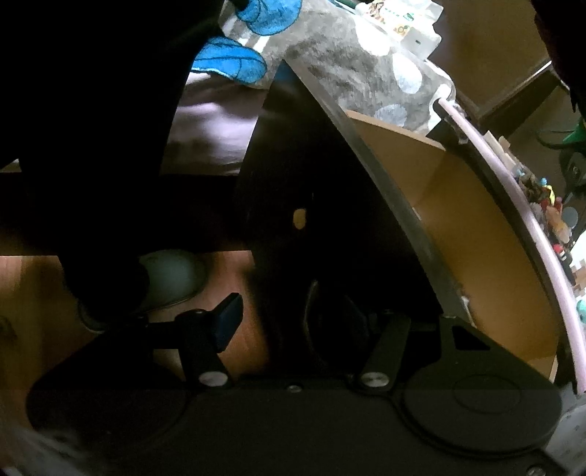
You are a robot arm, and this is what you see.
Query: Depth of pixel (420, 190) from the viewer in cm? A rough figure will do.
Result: 40
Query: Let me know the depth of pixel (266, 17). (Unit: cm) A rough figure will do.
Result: 21
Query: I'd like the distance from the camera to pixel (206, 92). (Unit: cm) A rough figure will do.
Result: 25
